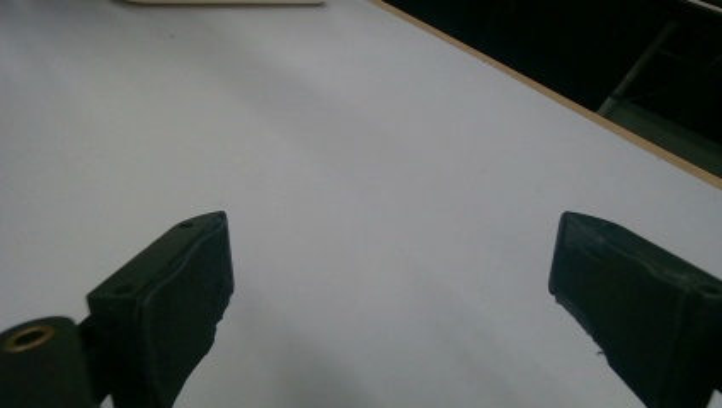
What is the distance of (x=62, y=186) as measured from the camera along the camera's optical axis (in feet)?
0.52

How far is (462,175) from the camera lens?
0.790ft

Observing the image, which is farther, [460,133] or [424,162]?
[460,133]

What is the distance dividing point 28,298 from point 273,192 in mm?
100

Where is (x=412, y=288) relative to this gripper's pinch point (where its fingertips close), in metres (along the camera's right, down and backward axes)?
(0.015, 0.031, -0.053)

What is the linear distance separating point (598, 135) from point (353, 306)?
12.73 inches

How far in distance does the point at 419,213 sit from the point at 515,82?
27.7 cm

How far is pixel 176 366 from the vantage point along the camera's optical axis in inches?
2.57

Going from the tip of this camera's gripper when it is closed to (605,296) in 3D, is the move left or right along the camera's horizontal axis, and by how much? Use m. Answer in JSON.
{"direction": "right", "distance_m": 0.041}

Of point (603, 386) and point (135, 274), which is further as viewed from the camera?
point (603, 386)

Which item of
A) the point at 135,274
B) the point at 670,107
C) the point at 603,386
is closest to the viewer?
the point at 135,274

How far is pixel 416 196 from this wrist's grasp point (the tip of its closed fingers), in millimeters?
105

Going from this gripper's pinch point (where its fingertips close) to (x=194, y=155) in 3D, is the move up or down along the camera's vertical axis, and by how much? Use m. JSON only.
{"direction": "up", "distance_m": 0.032}

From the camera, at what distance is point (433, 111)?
0.30 metres

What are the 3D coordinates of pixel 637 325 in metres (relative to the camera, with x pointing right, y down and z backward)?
(0.051, 0.023, -0.068)

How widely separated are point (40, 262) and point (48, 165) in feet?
0.18

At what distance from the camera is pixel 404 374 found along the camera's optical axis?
5.33 inches

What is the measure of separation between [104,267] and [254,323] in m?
0.06

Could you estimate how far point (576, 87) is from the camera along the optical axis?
1.49 meters

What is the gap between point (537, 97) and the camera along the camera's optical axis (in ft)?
1.26

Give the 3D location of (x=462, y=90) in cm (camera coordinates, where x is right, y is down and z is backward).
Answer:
(9.6, -10.6, -34.7)

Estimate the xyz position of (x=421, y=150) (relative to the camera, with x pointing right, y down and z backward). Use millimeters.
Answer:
(42, -36, -252)

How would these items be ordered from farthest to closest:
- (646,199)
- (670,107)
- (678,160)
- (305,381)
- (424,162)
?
(670,107), (678,160), (646,199), (424,162), (305,381)

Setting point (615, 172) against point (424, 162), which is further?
point (615, 172)

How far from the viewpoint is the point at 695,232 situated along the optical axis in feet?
0.85

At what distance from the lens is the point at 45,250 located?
136 mm

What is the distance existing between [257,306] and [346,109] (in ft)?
0.55
